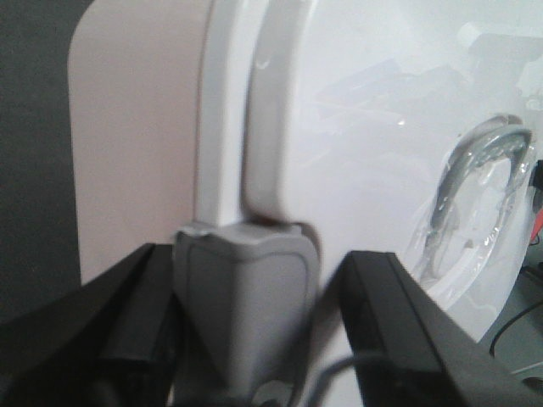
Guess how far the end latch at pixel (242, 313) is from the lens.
Around 8.7 centimetres.
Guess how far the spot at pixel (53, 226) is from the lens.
Around 34.2 centimetres.
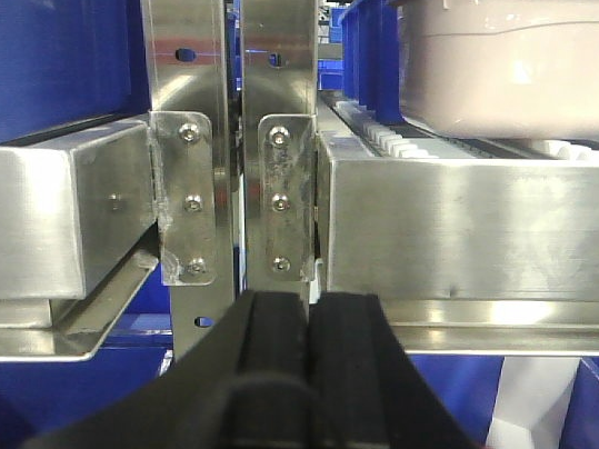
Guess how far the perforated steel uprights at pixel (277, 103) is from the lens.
Around 35.9 centimetres.
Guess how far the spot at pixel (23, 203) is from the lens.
Around 23.4 centimetres.
